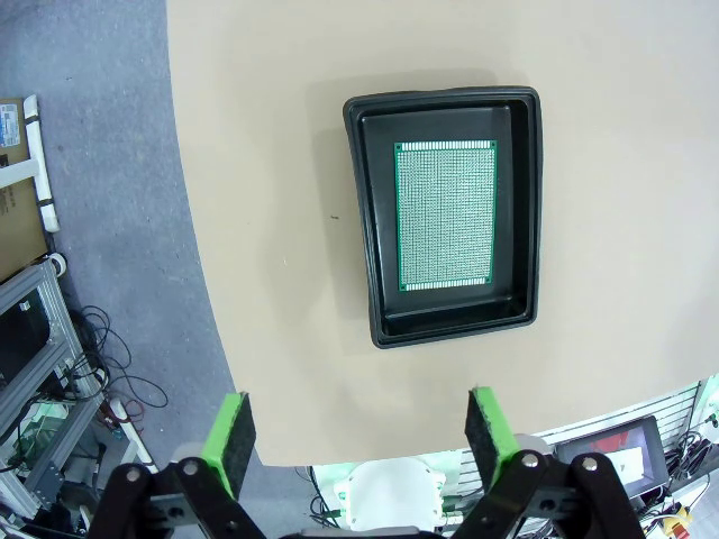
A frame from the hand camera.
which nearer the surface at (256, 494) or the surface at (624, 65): surface at (624, 65)
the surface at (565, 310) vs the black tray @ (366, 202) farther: surface at (565, 310)
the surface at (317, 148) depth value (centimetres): 28.5
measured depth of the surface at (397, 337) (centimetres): 32.1
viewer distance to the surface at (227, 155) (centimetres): 28.2
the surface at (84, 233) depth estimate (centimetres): 117.3
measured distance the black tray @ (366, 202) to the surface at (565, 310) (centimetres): 22.6
